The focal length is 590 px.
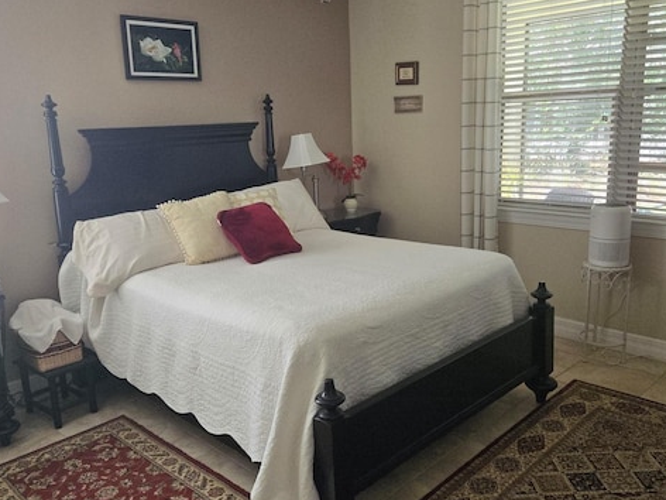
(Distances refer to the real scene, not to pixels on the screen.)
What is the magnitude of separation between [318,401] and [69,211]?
211 cm

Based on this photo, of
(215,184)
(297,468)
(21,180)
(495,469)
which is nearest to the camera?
(297,468)

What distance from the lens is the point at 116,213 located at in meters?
3.50

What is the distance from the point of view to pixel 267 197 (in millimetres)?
3637

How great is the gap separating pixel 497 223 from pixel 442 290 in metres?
1.72

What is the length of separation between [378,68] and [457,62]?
73 centimetres

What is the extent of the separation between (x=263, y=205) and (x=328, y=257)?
0.55 meters

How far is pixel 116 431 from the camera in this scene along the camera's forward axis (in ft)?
9.57

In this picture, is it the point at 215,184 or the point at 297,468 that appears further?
the point at 215,184

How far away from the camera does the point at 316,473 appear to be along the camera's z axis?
1993 millimetres

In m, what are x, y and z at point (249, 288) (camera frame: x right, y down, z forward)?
(-0.37, 0.17, 2.58)

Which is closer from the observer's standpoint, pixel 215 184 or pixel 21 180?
pixel 21 180

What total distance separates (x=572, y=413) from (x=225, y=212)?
2.06m

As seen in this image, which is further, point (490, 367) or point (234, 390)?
point (490, 367)

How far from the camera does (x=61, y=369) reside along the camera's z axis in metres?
2.96

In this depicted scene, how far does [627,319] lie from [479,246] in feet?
3.42

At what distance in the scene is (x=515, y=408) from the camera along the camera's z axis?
2983mm

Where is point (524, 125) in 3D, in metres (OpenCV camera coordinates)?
(1.28, -0.84, 3.90)

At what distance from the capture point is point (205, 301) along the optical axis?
8.26 feet

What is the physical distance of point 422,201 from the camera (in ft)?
15.0

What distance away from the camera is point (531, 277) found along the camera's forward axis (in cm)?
406

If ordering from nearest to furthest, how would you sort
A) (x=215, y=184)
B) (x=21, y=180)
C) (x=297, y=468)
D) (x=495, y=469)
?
(x=297, y=468)
(x=495, y=469)
(x=21, y=180)
(x=215, y=184)

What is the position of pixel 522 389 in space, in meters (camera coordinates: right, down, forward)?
(1.04, 0.76, 3.21)
